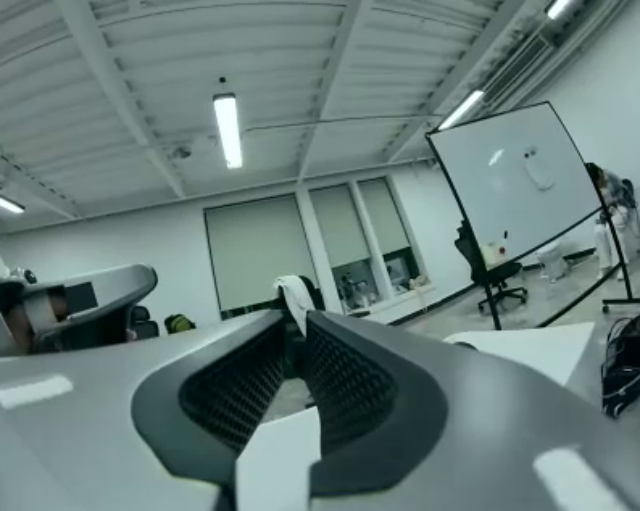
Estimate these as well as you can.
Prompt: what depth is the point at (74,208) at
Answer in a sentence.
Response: Looking through the camera, the point at (74,208) is about 2.58 m away.

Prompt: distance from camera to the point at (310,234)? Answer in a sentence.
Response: In this image, the depth of the point at (310,234) is roughly 3.75 m.

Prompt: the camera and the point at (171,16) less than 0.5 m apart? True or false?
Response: false

